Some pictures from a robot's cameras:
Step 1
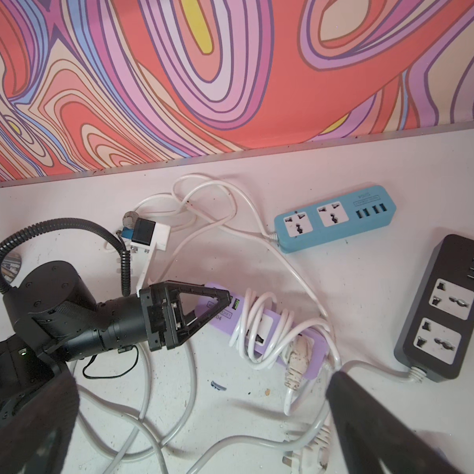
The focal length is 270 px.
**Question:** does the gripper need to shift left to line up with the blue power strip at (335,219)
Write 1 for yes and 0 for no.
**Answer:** 0

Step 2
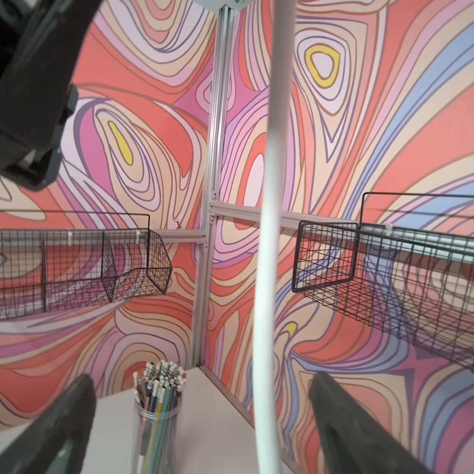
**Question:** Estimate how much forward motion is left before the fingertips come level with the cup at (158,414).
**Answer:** ~19.9 centimeters

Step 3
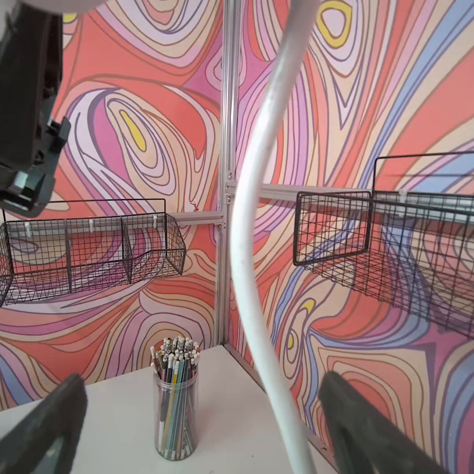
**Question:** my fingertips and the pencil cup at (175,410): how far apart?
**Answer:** ~43.9 centimeters

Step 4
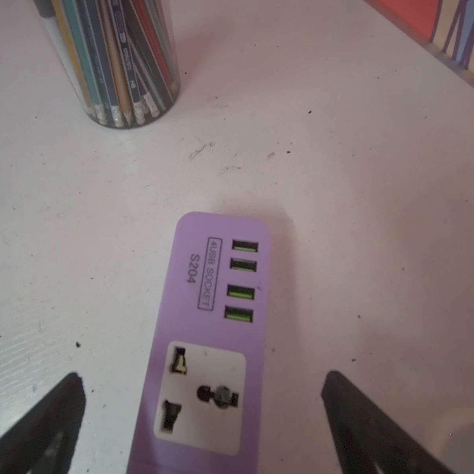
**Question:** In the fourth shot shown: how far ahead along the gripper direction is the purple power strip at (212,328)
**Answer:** ~2.7 centimeters

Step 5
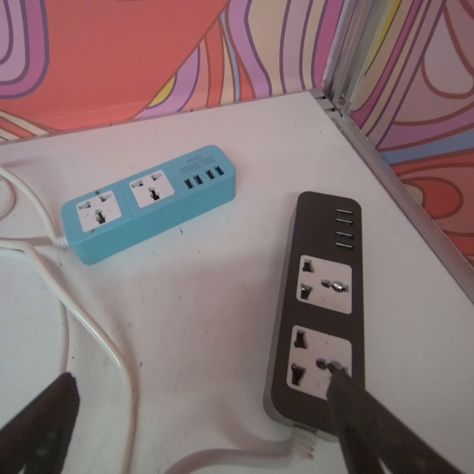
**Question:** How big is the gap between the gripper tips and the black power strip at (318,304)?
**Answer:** ~12.1 centimeters

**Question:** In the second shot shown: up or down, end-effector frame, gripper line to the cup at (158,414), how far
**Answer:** down 33.9 centimeters

